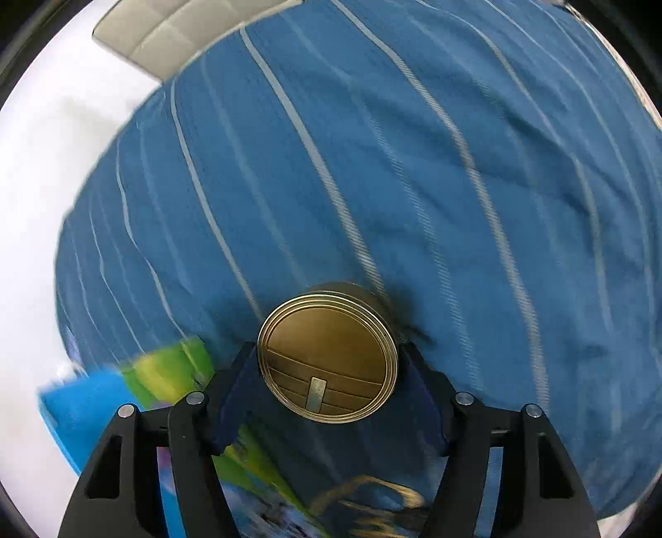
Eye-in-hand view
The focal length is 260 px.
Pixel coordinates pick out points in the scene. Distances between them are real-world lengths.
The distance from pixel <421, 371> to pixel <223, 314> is 10.6 cm.
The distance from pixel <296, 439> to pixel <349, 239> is 12.0 cm.
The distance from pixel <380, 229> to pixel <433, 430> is 8.2 cm.
